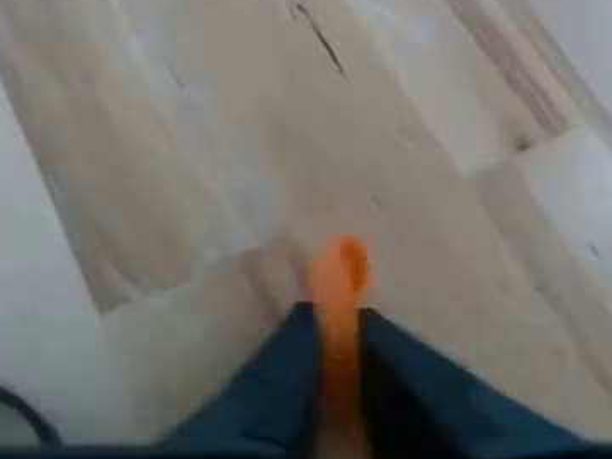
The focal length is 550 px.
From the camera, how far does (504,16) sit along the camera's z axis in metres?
0.133

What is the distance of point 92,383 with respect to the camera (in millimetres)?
80

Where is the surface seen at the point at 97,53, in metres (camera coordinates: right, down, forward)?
(-0.040, -0.033, 0.104)

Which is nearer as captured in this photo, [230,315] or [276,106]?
[230,315]

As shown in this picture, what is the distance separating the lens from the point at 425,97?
11.8 cm

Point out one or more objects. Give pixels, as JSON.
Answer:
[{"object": "orange band", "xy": [335, 281]}]

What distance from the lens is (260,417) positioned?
2.47 inches

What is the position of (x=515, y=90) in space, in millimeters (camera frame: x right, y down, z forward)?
(47, -31, 125)

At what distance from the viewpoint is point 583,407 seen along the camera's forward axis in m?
0.101

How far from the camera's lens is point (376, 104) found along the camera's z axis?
0.377ft

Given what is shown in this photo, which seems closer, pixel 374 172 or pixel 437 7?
pixel 374 172

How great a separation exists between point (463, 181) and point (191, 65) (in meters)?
0.059

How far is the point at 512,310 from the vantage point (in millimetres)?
105

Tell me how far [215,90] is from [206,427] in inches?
2.68

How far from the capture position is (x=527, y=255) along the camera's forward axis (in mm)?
110

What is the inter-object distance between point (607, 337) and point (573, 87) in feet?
0.190

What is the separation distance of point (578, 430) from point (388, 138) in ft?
0.213

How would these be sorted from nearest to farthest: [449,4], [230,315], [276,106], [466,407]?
[466,407] → [230,315] → [276,106] → [449,4]
